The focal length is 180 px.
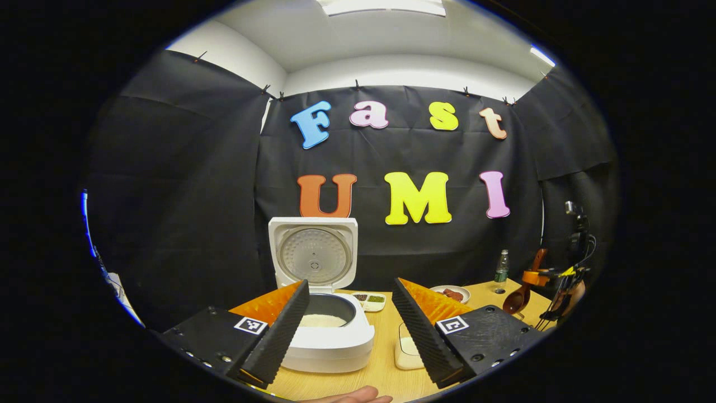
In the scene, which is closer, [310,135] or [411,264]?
[411,264]

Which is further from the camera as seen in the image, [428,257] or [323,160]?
[323,160]

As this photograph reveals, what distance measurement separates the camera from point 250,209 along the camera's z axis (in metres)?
0.84

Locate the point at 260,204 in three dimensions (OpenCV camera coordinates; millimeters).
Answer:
(-535, -8, 882)

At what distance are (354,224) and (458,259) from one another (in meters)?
0.67

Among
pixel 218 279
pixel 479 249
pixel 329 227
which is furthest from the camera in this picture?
pixel 479 249

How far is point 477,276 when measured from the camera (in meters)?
0.73

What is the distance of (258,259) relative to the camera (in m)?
0.84

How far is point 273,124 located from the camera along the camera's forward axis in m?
0.94

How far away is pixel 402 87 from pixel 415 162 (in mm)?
617

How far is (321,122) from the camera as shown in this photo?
0.93m

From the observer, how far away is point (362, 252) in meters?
0.82

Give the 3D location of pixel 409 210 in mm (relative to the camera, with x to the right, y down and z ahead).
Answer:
(247, 26, 823)

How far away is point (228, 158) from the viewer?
2.329 feet

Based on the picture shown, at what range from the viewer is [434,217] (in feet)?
2.63

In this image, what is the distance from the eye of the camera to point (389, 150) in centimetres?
87.6

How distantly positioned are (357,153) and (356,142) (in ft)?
0.25

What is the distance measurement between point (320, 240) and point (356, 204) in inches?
18.36

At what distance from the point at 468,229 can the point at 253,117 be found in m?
1.40

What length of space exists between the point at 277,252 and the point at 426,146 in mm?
867

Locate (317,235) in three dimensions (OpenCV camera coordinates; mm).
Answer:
(-97, 82, 414)

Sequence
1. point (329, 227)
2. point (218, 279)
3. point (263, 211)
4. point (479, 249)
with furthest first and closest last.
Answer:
point (263, 211), point (479, 249), point (218, 279), point (329, 227)

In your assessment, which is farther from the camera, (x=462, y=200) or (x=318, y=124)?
(x=318, y=124)
